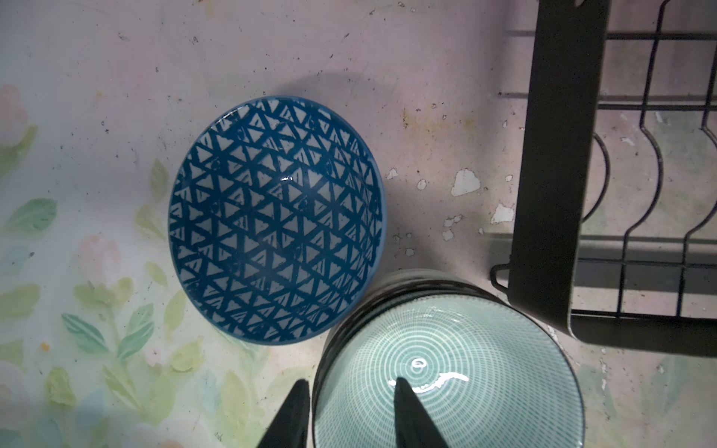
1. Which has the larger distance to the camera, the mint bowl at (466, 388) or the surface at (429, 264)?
surface at (429, 264)
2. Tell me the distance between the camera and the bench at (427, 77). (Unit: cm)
18.1
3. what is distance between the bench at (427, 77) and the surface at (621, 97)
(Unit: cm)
13.0
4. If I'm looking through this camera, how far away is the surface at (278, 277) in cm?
16.5
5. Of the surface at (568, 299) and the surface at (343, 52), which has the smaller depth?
surface at (568, 299)
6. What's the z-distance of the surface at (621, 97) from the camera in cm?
17.1
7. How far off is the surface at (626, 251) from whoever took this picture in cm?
17.7
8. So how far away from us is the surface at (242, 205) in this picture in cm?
16.7
